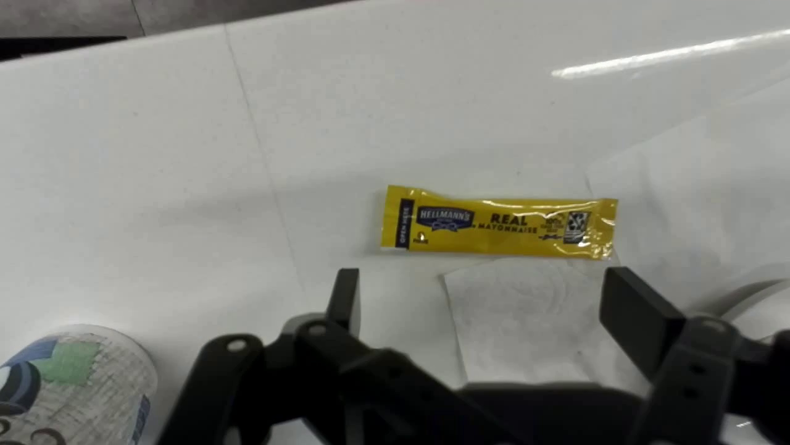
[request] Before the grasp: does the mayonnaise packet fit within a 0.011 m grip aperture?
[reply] No.
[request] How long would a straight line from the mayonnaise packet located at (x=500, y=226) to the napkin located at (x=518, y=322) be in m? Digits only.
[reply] 0.060
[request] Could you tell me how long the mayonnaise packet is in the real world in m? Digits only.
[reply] 0.109
